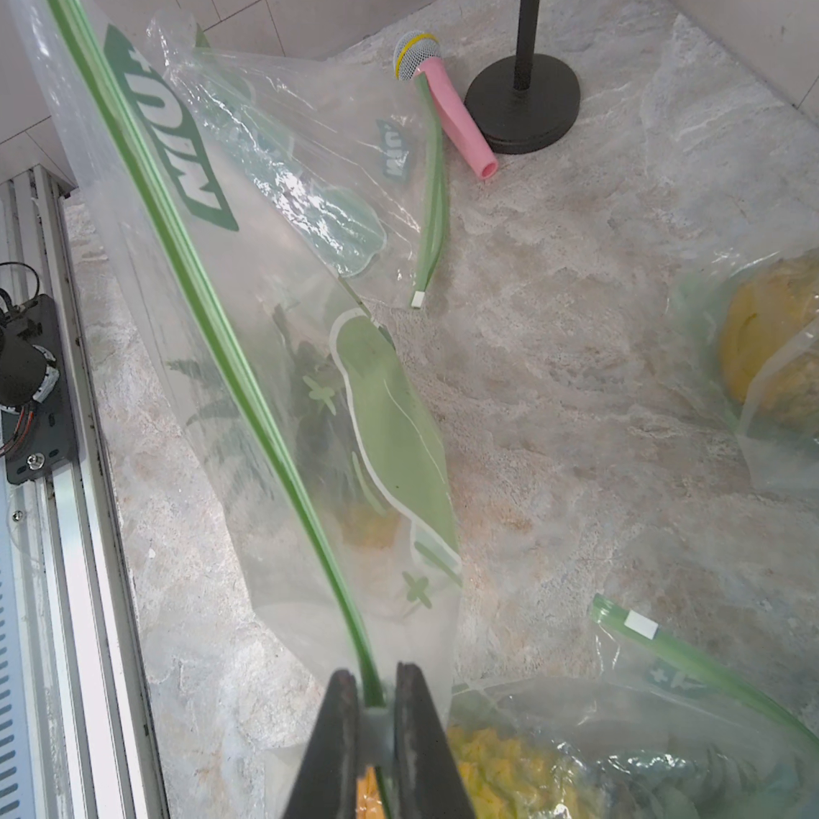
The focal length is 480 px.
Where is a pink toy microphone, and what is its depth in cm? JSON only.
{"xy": [419, 50], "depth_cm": 50.1}
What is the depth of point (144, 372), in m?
0.497
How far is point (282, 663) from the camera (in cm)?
37.4
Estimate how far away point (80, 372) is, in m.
0.517
